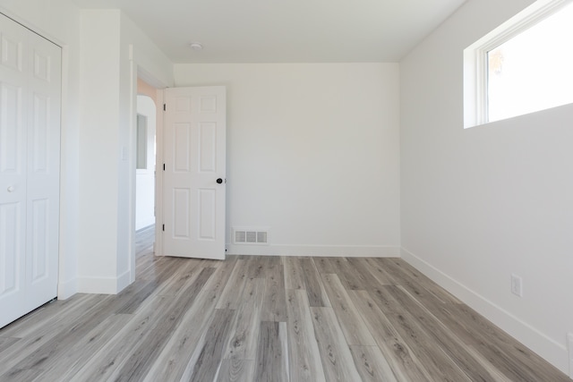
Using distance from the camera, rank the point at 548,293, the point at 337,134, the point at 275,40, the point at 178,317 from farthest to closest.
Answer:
the point at 337,134 > the point at 275,40 > the point at 178,317 > the point at 548,293

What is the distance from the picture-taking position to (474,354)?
145cm

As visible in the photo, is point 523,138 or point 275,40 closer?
point 523,138

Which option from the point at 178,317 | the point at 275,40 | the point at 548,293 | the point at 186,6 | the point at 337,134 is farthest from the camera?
the point at 337,134

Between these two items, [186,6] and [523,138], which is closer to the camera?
[523,138]

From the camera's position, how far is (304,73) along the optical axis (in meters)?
3.27

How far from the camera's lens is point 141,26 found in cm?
245

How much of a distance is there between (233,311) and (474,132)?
2.36 metres

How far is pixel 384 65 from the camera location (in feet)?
10.7

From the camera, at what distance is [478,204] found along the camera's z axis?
197 centimetres

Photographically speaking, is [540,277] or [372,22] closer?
[540,277]

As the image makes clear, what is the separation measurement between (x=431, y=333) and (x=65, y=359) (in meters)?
2.18

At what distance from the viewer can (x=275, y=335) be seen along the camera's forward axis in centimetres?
160

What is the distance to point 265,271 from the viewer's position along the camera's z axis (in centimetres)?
274

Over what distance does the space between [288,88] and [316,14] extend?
1.06 metres

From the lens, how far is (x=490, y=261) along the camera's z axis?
73.0 inches

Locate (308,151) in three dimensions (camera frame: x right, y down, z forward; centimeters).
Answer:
(29, -52, 330)

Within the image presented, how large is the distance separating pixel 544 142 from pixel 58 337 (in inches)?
125

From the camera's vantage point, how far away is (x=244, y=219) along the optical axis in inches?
131

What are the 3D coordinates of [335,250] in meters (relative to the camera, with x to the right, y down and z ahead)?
(0.64, 0.77, 3.29)

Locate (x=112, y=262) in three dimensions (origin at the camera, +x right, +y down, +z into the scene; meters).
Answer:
(-1.53, 0.63, 2.20)

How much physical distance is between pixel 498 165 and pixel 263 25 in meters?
2.33

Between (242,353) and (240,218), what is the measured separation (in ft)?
6.58
